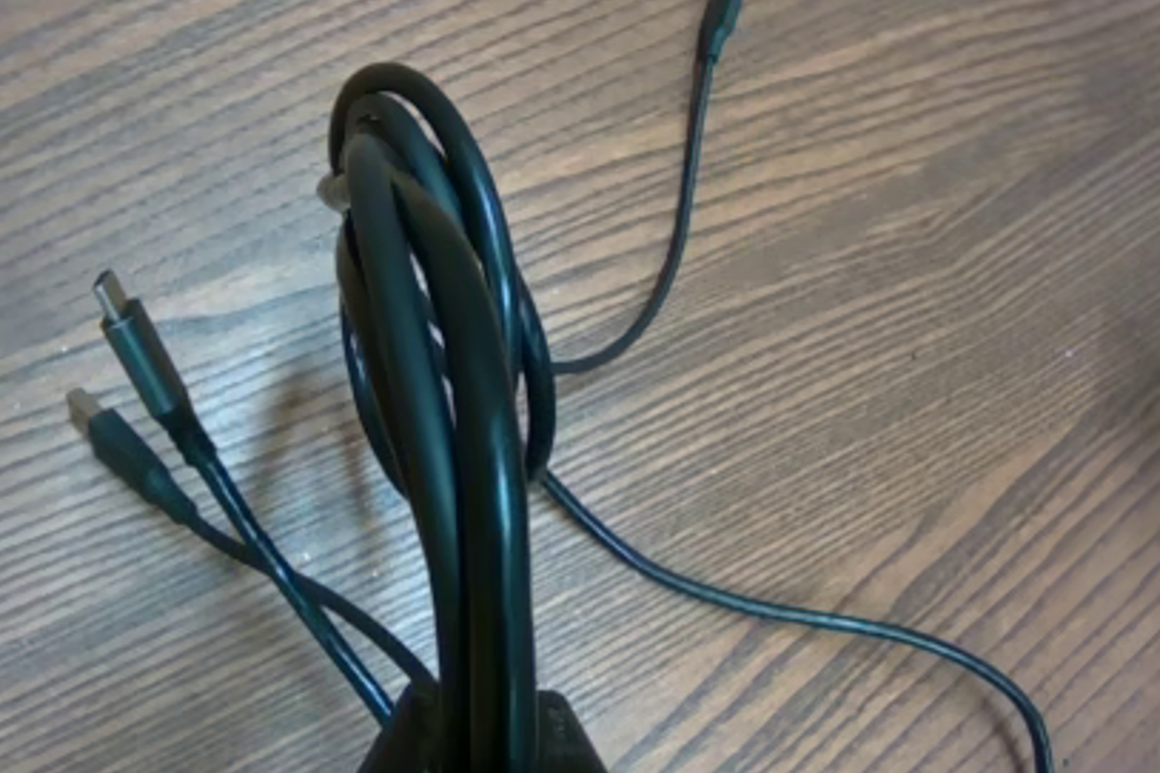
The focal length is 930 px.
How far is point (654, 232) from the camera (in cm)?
31.1
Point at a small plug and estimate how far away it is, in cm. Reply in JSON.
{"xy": [132, 332], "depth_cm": 25.8}
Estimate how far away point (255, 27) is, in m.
0.292
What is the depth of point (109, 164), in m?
0.270
